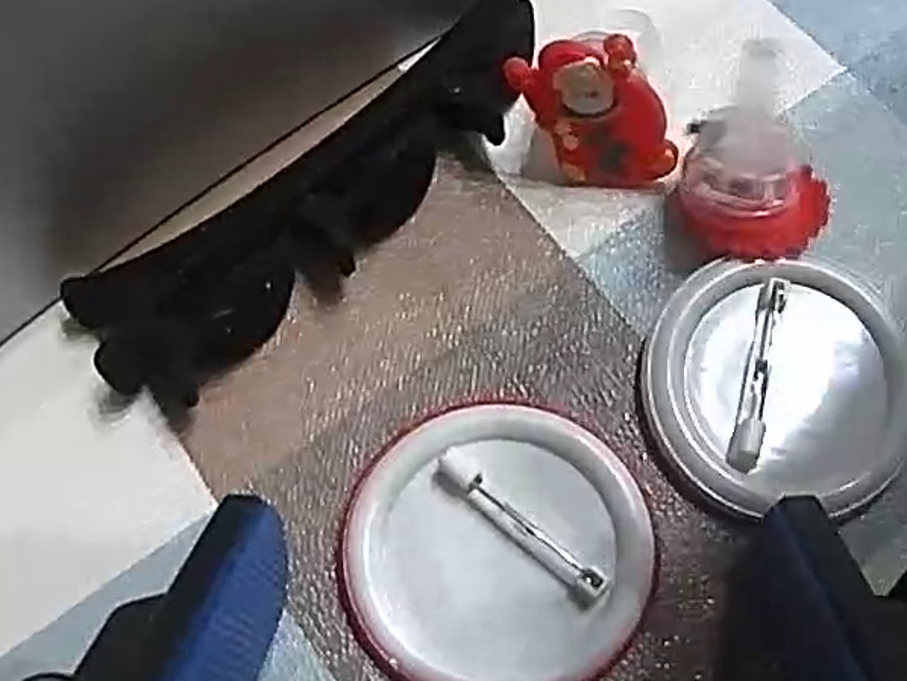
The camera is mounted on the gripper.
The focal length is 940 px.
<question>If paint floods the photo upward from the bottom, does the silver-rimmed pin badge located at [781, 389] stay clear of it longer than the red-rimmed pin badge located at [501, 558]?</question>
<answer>Yes</answer>
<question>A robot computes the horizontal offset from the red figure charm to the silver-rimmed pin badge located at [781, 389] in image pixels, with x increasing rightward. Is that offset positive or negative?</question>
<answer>Positive</answer>
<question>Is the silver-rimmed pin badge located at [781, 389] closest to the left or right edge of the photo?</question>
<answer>Right</answer>
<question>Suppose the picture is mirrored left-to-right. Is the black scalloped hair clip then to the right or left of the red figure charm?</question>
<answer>Right</answer>
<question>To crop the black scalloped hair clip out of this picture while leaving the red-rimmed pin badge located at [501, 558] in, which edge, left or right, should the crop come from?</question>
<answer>Left</answer>
